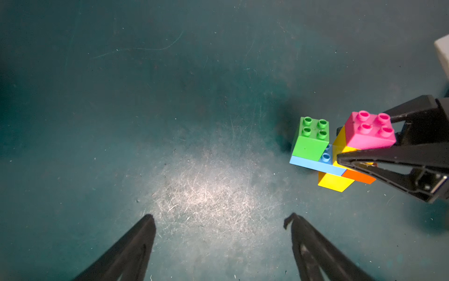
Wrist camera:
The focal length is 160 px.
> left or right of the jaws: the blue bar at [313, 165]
right
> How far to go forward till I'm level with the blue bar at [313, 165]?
103 mm
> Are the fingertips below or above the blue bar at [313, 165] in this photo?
below
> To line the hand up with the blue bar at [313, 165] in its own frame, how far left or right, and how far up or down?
right by 118 mm and down by 34 mm
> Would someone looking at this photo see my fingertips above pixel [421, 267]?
yes
